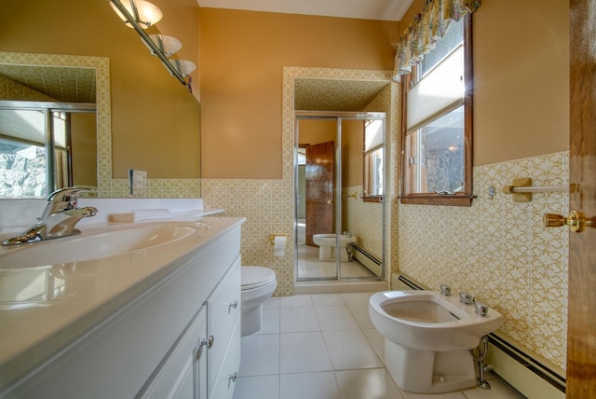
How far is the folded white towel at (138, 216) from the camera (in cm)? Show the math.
Endpoints: (107, 219), (170, 211)
True size ~ 32.9 cm
Apparent size = sqrt((170 - 107)**2 + (219 - 211)**2) = 64 px
Focal length ~ 230 px
Distance = focal length * true size / apparent size = 230 * 32.9 / 64 = 118.2 cm
